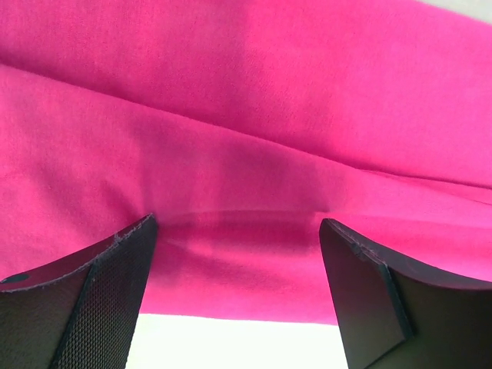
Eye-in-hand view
The separation between the fingertips and the pink cloth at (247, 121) measures 5.0 centimeters.
